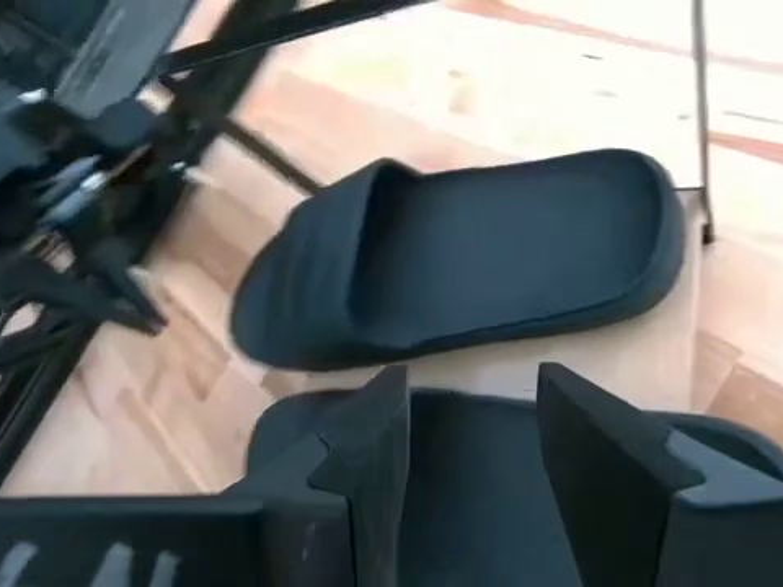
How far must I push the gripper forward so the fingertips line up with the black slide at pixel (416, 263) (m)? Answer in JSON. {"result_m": 0.148}
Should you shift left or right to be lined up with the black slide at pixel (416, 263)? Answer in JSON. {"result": "left"}
